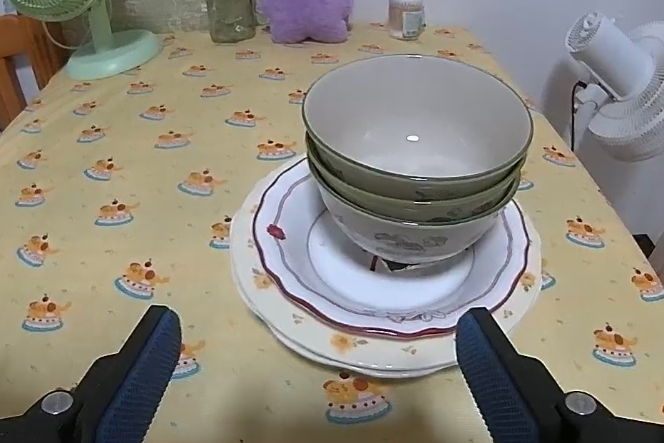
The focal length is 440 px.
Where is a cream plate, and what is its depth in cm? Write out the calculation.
Location: (310, 257)
Endpoints: (252, 231), (517, 285)
Span in pixels = sqrt((517 - 252)^2 + (285 - 231)^2) = 270 px
True span: about 15.9 cm
Distance from the camera = focal length * true span / span in pixels = 440 * 15.9 / 270 = 25.9 cm
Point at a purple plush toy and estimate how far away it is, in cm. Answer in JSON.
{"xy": [306, 3], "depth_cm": 60.3}
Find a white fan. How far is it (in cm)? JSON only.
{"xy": [650, 74], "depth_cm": 57.2}
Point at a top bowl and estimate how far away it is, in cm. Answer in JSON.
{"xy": [397, 125], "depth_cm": 26.9}
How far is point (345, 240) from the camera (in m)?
0.296
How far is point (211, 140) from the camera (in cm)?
44.1
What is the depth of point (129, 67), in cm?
60.7
